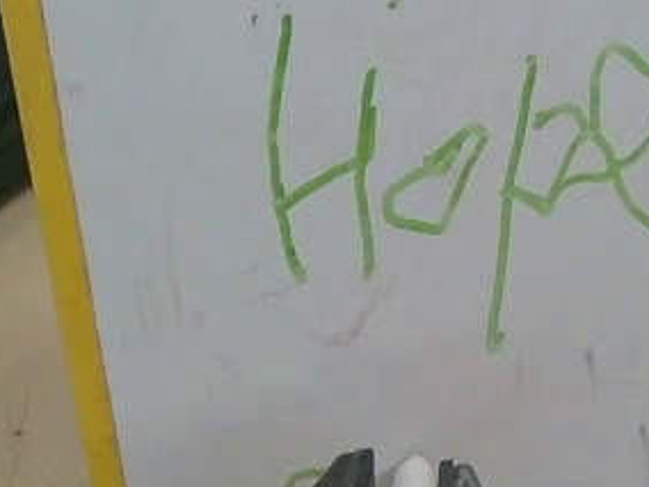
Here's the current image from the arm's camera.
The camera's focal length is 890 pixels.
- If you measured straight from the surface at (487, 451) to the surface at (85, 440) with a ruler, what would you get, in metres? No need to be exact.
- The distance is about 0.09 m.
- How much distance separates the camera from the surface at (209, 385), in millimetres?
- Somewhere near 172 mm.
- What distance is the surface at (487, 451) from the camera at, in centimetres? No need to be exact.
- It's roughly 20 cm from the lens.
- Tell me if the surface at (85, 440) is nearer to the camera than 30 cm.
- Yep
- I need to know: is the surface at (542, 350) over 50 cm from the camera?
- Nope
